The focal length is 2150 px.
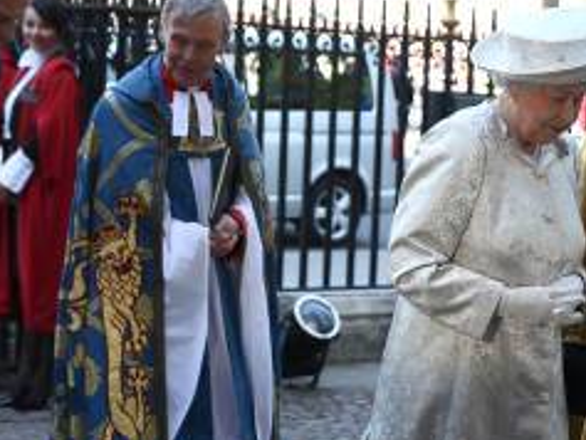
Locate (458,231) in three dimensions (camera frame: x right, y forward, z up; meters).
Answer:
(0.38, 4.92, -0.02)

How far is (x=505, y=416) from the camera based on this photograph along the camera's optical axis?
16.2 ft

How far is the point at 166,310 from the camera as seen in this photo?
6498mm

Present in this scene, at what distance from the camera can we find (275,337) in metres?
6.84

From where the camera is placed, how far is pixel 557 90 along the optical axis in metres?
4.88

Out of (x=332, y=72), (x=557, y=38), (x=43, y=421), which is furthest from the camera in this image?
(x=332, y=72)

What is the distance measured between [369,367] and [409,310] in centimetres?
648

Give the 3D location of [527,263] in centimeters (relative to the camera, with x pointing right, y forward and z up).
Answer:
(54, 494, -10)

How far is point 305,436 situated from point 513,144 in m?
4.50

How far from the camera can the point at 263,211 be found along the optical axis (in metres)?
6.78

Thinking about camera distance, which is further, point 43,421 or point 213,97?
point 43,421

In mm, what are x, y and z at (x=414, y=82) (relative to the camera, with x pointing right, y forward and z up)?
(687, 12237, 778)

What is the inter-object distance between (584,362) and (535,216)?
0.36 m

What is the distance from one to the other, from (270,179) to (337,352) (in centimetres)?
401

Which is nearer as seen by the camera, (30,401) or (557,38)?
(557,38)

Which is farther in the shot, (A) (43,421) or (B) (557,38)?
(A) (43,421)

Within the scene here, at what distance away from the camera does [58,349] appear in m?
6.47

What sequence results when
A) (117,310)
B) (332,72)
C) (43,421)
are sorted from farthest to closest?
1. (332,72)
2. (43,421)
3. (117,310)

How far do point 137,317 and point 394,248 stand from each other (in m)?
1.66

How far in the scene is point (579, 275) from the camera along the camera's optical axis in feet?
16.6

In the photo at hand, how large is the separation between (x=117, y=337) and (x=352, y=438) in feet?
10.2

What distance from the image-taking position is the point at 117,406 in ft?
20.8

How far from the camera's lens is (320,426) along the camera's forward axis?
31.4ft
